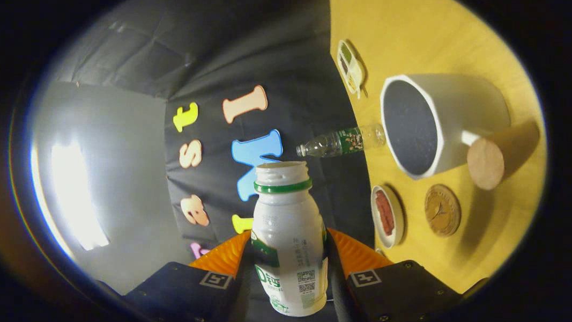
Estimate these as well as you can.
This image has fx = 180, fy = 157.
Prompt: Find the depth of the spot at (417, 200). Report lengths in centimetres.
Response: Its depth is about 23.7 centimetres.

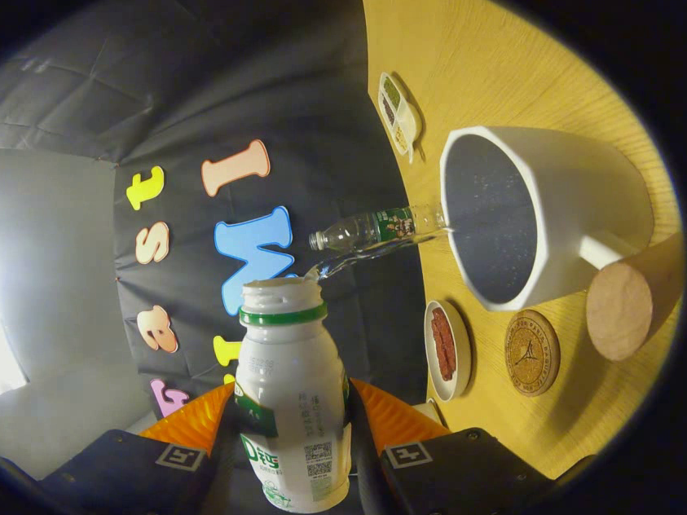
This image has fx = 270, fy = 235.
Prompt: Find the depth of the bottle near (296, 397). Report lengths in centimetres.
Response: Its depth is about 8.9 centimetres.

